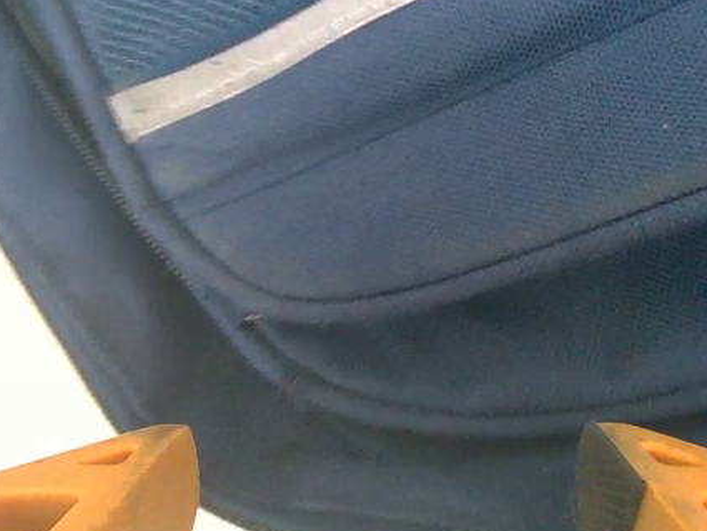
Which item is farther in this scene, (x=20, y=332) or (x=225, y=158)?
(x=20, y=332)

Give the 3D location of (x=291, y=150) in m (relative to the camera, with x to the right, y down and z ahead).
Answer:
(-0.010, -0.019, 0.110)

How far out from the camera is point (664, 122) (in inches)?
3.63

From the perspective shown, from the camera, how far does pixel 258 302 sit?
4.80 inches

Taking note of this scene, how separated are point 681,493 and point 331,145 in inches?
2.76

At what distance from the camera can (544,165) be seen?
9.9 centimetres

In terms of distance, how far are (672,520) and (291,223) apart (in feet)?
0.241

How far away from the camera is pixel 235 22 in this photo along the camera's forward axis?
0.103 metres

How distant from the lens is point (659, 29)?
3.56 inches

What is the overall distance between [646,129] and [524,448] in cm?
6.3

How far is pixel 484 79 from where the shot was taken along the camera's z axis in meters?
0.098

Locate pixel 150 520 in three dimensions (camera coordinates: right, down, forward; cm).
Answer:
(-2.4, 3.0, 8.2)

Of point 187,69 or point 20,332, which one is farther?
point 20,332

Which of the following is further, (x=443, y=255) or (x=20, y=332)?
(x=20, y=332)

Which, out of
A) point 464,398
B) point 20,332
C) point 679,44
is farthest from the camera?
point 20,332

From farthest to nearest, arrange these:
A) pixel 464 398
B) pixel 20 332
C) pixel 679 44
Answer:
pixel 20 332 > pixel 464 398 > pixel 679 44

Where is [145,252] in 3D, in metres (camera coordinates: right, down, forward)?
(-0.045, -0.003, 0.146)

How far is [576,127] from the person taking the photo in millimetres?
96

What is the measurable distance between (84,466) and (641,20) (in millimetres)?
95

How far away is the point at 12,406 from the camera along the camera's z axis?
0.213 m

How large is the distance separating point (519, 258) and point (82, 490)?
67 millimetres

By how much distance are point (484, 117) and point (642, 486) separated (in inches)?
2.21

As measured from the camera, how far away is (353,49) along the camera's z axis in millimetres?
100
